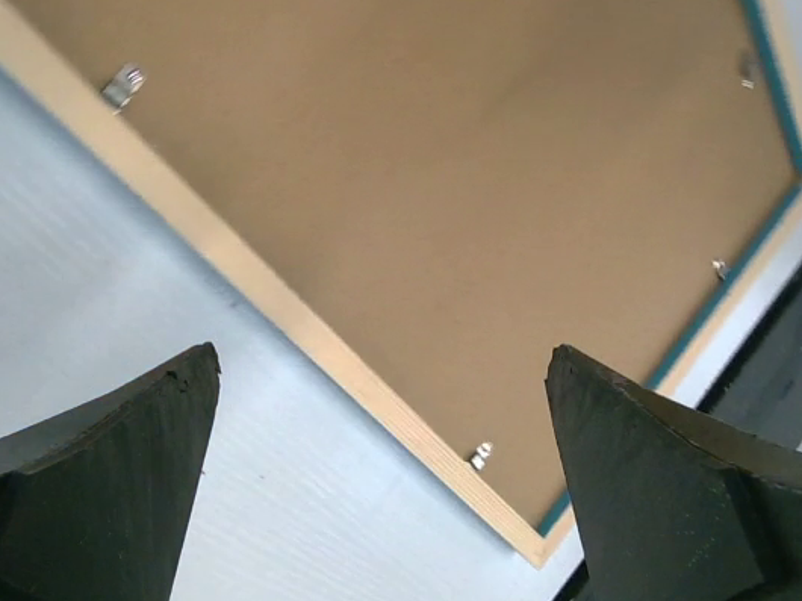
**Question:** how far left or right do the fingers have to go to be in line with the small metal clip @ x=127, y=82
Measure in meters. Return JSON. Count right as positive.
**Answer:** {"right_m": -0.088}

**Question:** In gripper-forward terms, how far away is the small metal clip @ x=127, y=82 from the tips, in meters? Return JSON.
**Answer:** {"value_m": 0.102}

